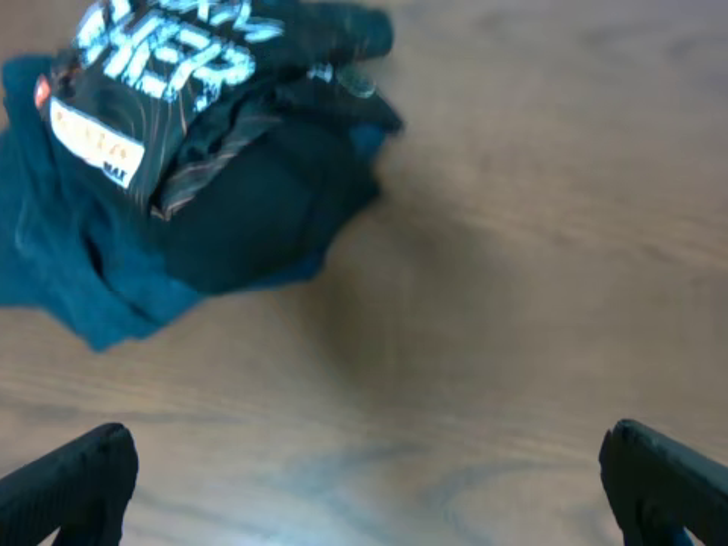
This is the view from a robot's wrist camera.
Left or right: which way must the jaws travel to line up with the jersey at <231, 167>?
[1] left
[2] right
Answer: [1] left
What forward advance puts the fingertips level with the jersey at <231, 167>?
[1] 329 mm
[2] 231 mm
Answer: [2] 231 mm
